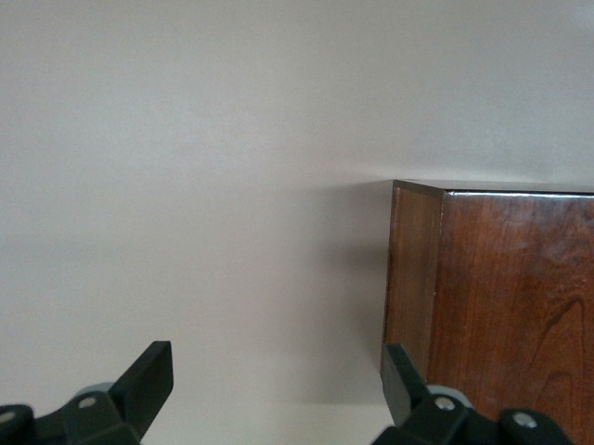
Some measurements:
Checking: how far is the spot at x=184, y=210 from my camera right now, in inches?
Approximately 23.4 in.
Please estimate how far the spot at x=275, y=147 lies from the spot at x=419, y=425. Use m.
Approximately 0.518 m.
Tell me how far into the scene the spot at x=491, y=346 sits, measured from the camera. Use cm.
Approximately 40.4 cm.
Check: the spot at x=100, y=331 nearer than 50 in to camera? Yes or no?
Yes.
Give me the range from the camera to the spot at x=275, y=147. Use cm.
Approximately 57.7 cm.
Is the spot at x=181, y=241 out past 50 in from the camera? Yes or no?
No.
